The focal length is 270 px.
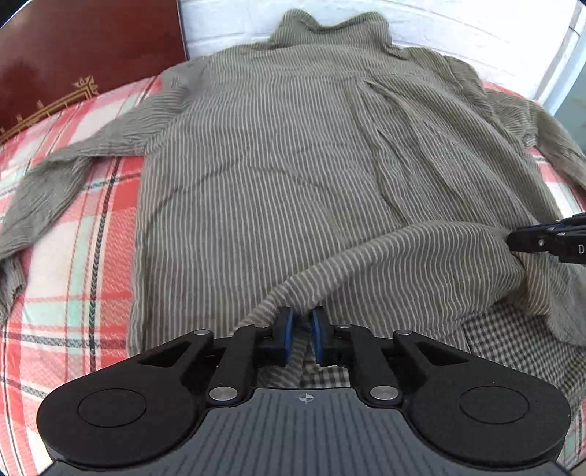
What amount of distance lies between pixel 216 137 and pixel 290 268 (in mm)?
138

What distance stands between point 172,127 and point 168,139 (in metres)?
0.019

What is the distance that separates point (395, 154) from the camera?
21.2cm

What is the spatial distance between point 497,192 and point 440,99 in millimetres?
124

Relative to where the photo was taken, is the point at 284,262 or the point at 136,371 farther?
the point at 284,262

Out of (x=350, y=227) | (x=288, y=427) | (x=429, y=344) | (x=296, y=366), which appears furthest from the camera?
(x=350, y=227)

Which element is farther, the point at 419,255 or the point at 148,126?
the point at 148,126

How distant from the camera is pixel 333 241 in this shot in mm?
175

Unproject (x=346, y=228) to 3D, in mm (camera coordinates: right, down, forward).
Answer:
(32, -12, 179)

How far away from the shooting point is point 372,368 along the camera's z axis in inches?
2.73

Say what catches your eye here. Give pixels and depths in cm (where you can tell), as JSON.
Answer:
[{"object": "checked cloth", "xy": [513, 340], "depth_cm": 14.2}, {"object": "plaid blanket", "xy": [91, 256]}, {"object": "dark red headboard", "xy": [73, 48]}, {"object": "collar", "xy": [329, 36], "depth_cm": 31.6}, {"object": "white wall", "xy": [457, 29]}, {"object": "striped shirt", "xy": [256, 175], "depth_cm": 20.2}]

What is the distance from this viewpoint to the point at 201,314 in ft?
0.502

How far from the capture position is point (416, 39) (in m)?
0.334

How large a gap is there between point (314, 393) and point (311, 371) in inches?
3.23

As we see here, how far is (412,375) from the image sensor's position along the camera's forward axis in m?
0.070

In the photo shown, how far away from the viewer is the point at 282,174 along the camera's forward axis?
0.663 ft

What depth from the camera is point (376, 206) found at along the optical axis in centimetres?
18.5

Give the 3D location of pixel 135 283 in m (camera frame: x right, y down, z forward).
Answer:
(-0.108, 0.024, 0.156)
